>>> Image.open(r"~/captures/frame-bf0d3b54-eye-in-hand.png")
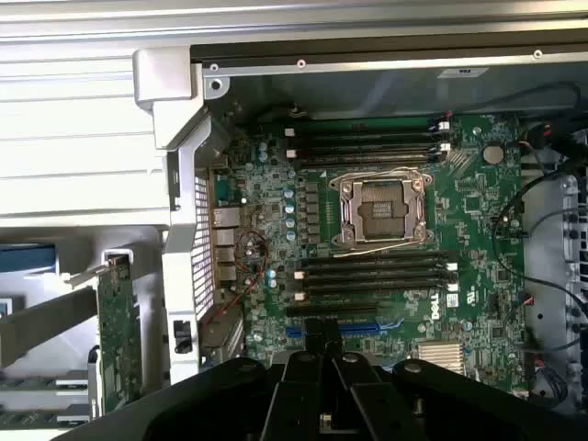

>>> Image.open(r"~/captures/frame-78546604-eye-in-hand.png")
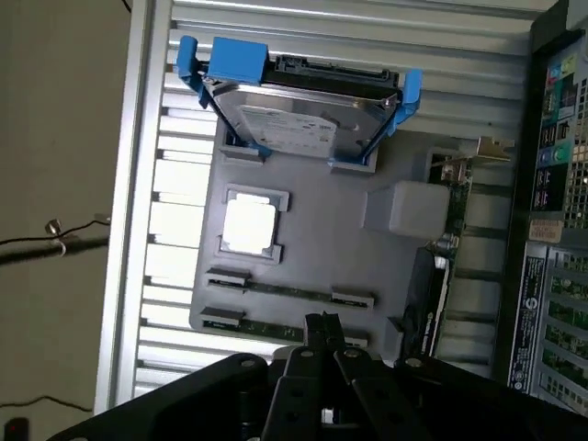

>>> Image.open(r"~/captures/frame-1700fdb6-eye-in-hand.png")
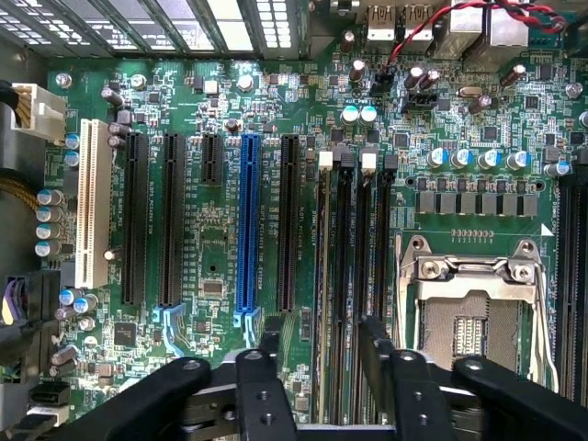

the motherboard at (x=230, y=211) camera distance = 0.19 meters
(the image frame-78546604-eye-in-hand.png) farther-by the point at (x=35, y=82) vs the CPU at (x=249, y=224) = 0.88 meters
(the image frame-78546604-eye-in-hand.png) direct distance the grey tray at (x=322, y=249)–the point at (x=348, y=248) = 0.02 meters
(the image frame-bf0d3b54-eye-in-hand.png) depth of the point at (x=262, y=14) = 0.37 meters
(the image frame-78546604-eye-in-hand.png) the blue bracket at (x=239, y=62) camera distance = 0.17 meters
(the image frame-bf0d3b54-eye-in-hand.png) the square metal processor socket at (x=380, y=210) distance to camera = 0.36 meters
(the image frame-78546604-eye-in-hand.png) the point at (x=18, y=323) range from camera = 1.21 meters
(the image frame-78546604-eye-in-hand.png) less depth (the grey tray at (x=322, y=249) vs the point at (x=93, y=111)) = The grey tray at (x=322, y=249)
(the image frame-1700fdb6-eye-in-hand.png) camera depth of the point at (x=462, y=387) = 0.10 meters
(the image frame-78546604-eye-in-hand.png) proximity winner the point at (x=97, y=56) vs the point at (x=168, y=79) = The point at (x=168, y=79)
